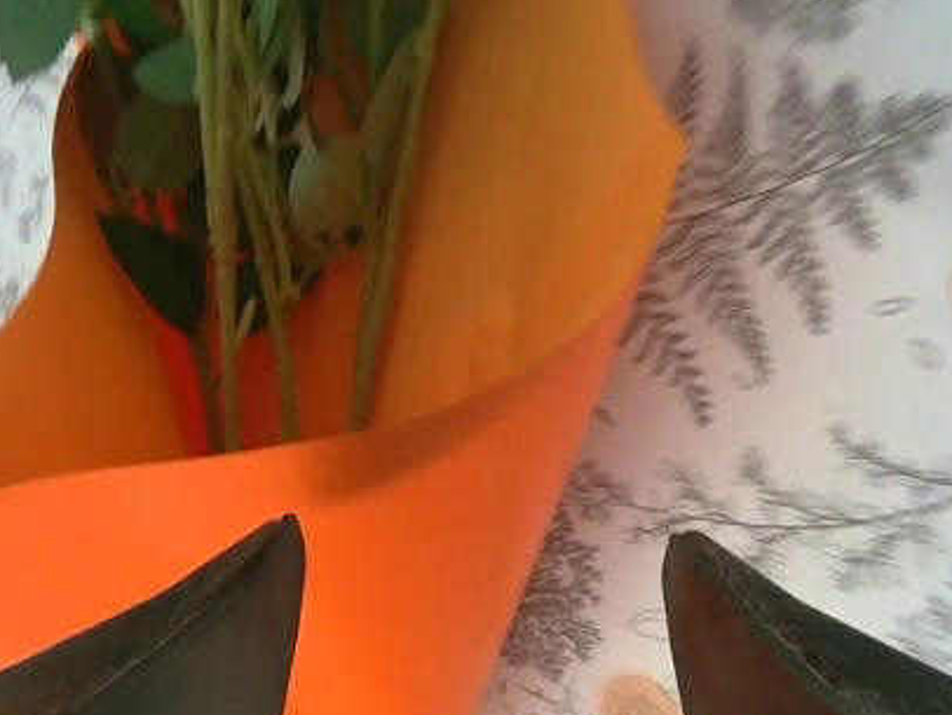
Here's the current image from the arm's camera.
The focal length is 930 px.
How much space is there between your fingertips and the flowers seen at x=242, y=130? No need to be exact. 160 millimetres
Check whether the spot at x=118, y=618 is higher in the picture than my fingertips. no
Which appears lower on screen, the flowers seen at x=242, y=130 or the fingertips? the fingertips
